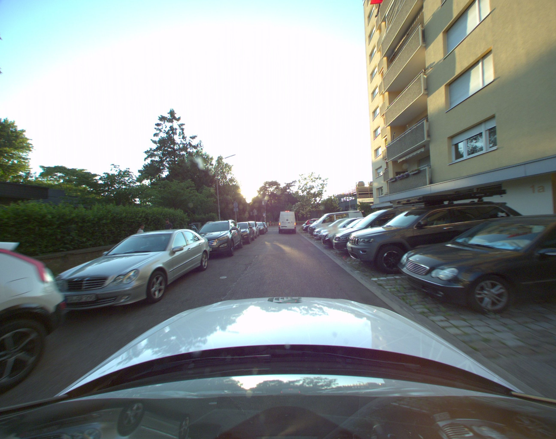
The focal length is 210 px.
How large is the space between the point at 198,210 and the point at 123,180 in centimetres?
1375

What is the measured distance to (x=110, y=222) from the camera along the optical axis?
9.36m

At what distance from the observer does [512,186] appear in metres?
8.12

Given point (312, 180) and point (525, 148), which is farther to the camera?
point (312, 180)

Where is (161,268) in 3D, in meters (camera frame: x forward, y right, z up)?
(4.48, -2.59, -1.07)

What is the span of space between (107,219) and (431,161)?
17.1m

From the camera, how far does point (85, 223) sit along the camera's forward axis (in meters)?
8.22

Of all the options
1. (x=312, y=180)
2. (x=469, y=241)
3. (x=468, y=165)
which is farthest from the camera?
(x=312, y=180)

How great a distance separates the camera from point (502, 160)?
327 inches

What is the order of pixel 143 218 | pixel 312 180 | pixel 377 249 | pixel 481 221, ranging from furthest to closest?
pixel 312 180 > pixel 143 218 > pixel 377 249 > pixel 481 221

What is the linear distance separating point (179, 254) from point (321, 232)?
32.1 feet

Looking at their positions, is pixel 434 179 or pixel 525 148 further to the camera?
pixel 434 179

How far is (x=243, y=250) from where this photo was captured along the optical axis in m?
10.6

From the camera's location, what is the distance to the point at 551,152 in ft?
22.2

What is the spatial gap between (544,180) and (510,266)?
22.6 ft

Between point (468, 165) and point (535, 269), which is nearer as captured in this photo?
point (535, 269)

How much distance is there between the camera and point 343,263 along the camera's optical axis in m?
7.37

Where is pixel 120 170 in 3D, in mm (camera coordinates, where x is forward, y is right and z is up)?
(13399, -10372, 3055)

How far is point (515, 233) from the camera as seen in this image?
4.35 m

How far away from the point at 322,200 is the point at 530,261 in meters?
59.8

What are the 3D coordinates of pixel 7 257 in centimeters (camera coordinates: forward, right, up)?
(222, -292, -41)

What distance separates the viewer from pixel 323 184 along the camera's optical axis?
1938 inches

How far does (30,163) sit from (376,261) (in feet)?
192
